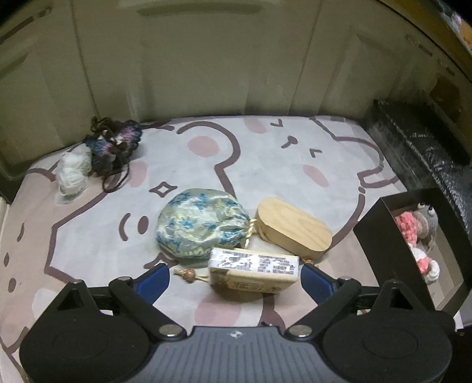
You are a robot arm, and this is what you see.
Query: What would you say the width of the oval wooden box near (293, 228) is? Use metres.
Result: 0.049
Query: Distance, the black open box near (413, 236) to the blue floral drawstring pouch near (202, 222)? Use metres.
Result: 0.259
Query: Seen from the camera, which is farther off, the black open box near (413, 236) or the small labelled wooden block?
Result: black open box
Query: For this image, determine the depth of the oval wooden box near (293, 228). Use metres.
Result: 0.234
